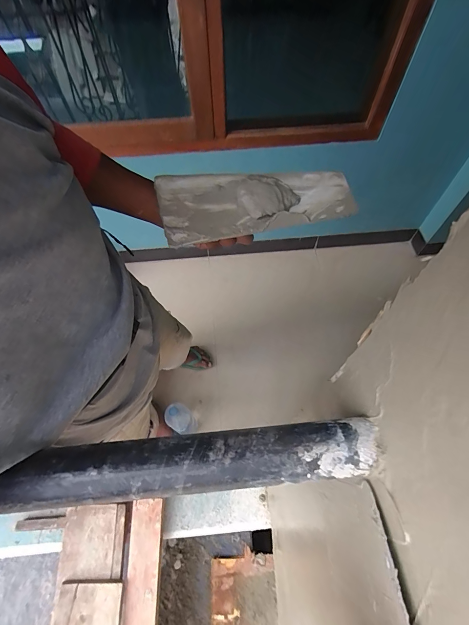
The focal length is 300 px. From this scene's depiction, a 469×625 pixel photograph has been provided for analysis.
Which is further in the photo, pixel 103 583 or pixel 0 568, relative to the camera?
pixel 0 568

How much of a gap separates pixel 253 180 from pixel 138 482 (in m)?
0.39

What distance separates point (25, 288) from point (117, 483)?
0.16 m

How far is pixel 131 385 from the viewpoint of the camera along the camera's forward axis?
0.40 metres

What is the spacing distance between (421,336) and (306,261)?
61.16 inches

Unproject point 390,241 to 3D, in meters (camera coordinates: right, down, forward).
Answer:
(0.877, -0.397, 1.697)

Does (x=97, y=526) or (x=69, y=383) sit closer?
(x=69, y=383)

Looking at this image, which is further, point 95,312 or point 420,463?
point 95,312

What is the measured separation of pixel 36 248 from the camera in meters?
0.22

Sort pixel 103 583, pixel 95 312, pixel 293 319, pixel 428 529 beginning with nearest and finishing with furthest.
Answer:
pixel 428 529, pixel 95 312, pixel 103 583, pixel 293 319

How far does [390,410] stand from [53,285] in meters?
0.28

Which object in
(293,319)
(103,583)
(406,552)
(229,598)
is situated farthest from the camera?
(293,319)

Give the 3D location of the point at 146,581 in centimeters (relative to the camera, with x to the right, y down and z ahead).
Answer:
(-27.1, 83.1, 93.3)

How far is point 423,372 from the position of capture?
184 mm

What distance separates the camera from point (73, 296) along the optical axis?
27.5cm

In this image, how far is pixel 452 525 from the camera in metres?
0.16

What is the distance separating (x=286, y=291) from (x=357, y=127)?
0.80 m

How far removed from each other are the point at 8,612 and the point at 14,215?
159.4 cm

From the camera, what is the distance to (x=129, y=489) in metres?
0.23

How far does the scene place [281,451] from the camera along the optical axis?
23.5cm

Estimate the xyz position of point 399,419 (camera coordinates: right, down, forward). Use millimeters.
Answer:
(117, 76, 215)

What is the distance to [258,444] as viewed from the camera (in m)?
0.24

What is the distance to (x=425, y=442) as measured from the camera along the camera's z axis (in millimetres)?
185
